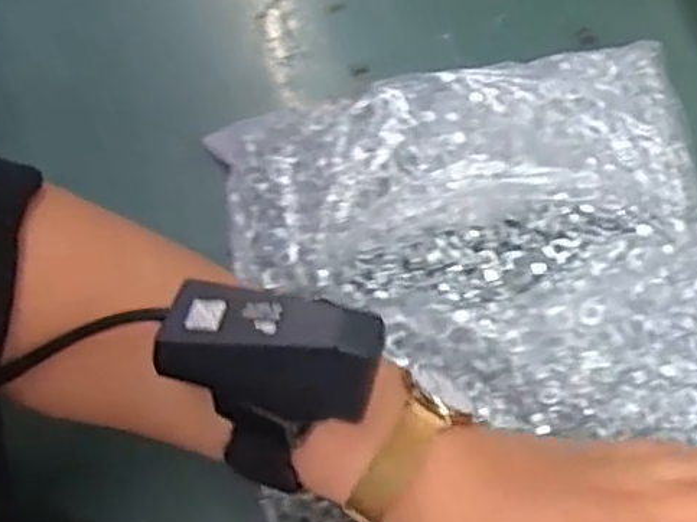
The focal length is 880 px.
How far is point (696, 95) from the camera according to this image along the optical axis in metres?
0.475

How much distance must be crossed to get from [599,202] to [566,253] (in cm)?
3.2

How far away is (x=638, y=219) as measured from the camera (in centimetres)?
42.4

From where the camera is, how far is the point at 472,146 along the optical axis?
0.448 meters

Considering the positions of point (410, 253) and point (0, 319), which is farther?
point (410, 253)

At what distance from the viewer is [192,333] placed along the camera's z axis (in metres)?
0.279

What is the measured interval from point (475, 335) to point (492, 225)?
0.060 meters

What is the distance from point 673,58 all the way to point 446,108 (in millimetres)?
136

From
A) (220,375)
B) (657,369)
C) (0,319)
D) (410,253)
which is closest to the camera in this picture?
(220,375)

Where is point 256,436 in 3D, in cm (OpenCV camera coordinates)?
(-3.1, 6.0, 30.4)

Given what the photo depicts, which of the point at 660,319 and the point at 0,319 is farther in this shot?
the point at 660,319

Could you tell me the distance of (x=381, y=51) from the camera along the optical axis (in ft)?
1.715

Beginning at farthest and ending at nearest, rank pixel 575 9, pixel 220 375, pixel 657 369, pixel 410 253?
pixel 575 9
pixel 410 253
pixel 657 369
pixel 220 375

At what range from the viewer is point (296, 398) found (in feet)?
0.917

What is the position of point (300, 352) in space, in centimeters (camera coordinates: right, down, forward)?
(-1.4, 2.8, 26.9)

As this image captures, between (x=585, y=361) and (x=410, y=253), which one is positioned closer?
(x=585, y=361)

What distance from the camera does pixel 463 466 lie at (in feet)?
0.993

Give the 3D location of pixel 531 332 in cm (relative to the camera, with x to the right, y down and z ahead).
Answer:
(8.6, 3.3, 40.6)

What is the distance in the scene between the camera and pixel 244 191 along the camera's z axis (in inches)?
18.83

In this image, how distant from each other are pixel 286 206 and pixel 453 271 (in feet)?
0.308

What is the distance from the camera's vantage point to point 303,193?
45.8cm

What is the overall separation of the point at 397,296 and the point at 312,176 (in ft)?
0.262

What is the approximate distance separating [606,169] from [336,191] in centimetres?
13.8
